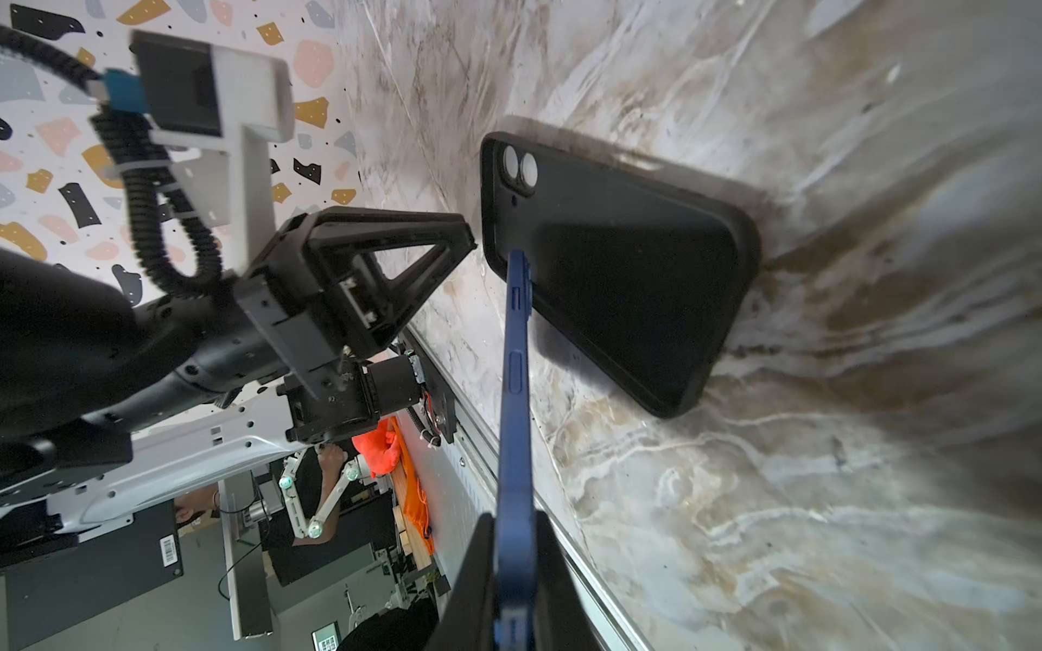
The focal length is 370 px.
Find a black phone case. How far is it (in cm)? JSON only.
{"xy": [642, 254], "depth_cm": 13.3}
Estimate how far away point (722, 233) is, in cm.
10.5
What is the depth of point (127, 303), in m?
0.166
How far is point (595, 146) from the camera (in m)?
0.146
